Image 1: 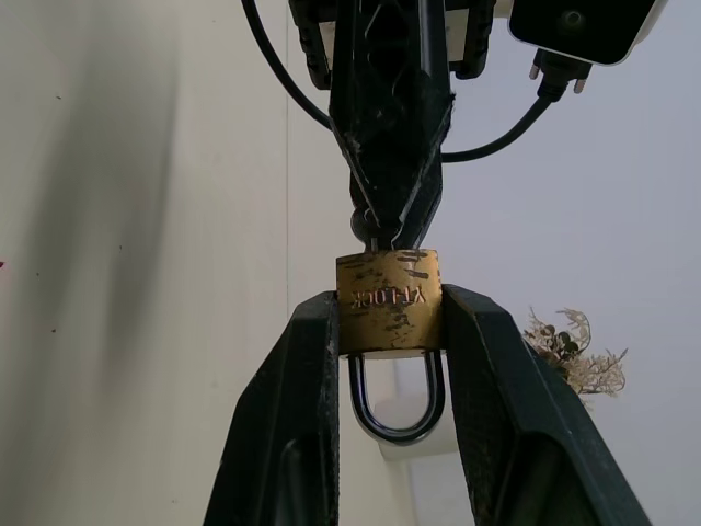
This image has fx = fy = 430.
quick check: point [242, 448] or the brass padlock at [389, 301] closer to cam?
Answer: Point [242, 448].
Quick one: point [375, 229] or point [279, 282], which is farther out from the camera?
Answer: Point [279, 282].
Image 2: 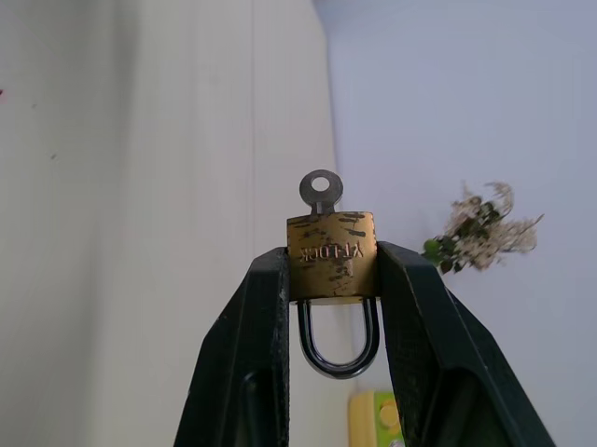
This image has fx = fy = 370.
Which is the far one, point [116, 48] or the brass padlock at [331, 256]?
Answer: Point [116, 48].
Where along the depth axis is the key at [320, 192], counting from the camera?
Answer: 0.108m.
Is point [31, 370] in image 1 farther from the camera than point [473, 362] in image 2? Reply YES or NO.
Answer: YES.
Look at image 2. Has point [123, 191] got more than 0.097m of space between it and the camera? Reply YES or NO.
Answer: YES.
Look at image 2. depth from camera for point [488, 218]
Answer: 0.561m.
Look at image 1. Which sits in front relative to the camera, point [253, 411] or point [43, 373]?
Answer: Point [253, 411].
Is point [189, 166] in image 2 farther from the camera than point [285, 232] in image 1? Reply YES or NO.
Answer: NO.
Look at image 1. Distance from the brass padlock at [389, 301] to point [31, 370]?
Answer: 0.123m.
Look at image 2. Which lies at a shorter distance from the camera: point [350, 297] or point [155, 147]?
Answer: Point [350, 297].
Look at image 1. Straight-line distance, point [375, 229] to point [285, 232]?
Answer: 0.280m.
